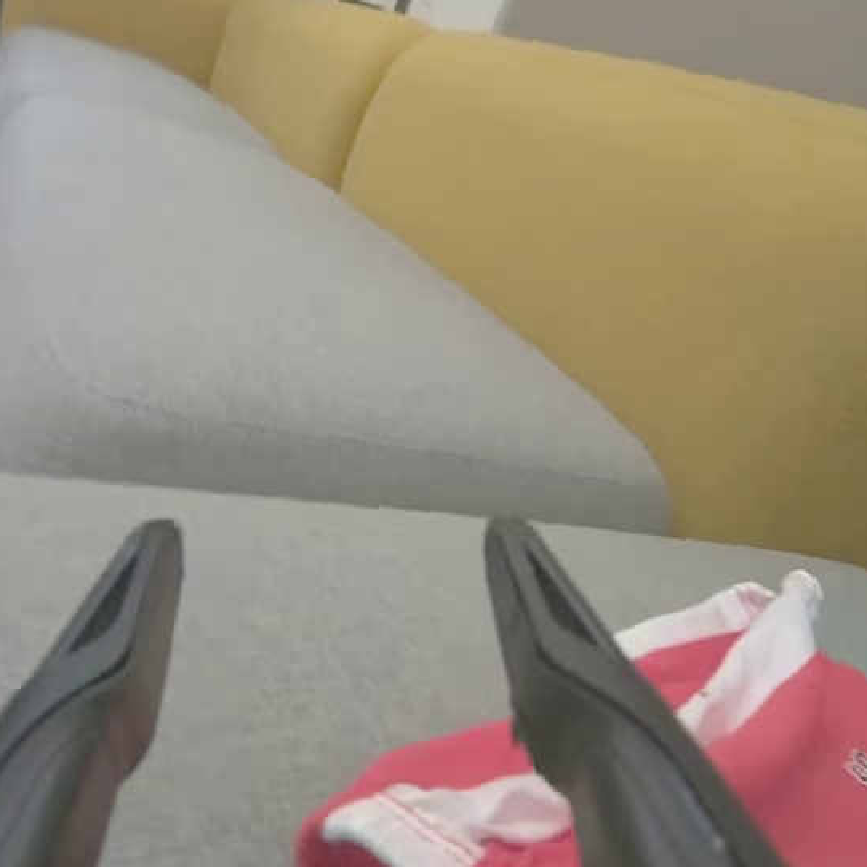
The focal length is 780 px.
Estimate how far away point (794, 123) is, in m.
0.717
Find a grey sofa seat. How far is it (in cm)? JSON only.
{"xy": [218, 344], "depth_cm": 52.2}
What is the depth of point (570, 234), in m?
0.912
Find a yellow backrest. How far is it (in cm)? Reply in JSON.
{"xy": [800, 272], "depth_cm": 66.1}
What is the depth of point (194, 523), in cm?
29.3
